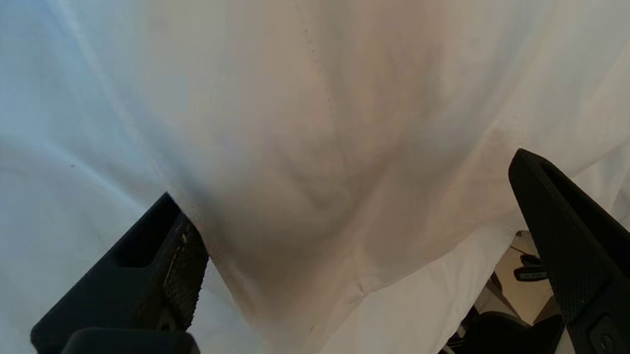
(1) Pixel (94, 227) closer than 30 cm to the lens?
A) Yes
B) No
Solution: A) Yes
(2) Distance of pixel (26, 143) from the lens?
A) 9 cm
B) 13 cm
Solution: B) 13 cm
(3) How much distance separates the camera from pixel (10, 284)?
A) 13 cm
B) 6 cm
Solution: A) 13 cm
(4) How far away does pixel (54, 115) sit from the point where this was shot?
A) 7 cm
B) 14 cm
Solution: B) 14 cm
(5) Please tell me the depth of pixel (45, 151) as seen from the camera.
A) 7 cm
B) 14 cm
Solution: B) 14 cm
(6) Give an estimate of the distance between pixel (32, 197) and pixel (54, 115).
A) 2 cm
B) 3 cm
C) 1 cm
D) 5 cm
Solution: B) 3 cm
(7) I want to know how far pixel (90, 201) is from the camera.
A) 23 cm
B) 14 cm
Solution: B) 14 cm
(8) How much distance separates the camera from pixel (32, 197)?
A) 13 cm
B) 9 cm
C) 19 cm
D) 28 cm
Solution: A) 13 cm
